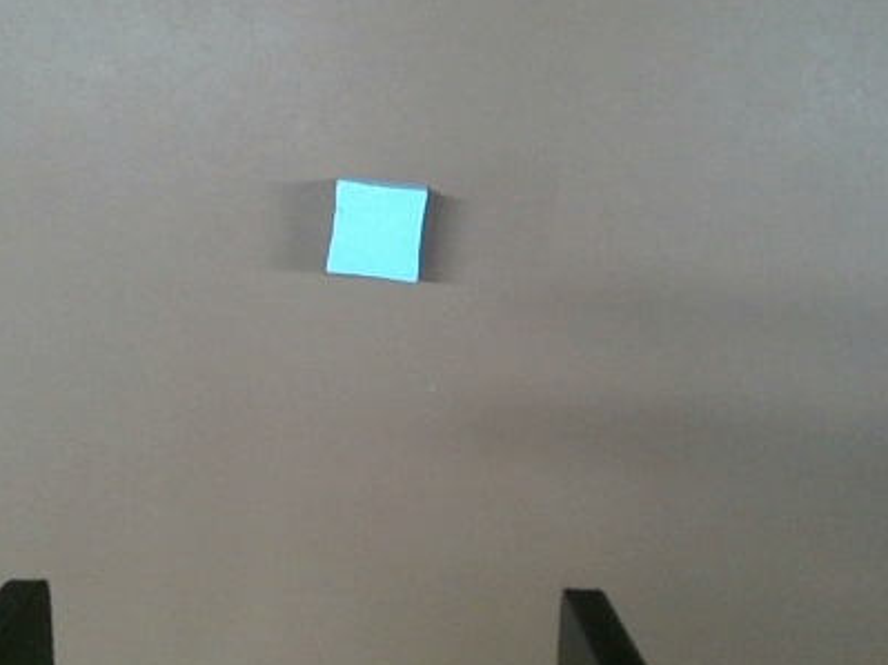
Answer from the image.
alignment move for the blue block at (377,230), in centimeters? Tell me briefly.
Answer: 2.0 cm right and 8.0 cm up in the gripper's frame.
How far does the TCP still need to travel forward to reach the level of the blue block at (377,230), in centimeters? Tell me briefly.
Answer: 39.7 cm or so.
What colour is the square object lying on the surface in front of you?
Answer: It is light blue.
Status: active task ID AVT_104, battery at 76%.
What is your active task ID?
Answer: My active task ID is AVT_104.
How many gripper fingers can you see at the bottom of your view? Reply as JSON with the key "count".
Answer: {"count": 2}
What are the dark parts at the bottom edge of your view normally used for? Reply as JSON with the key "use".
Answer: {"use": "gripping and holding objects"}
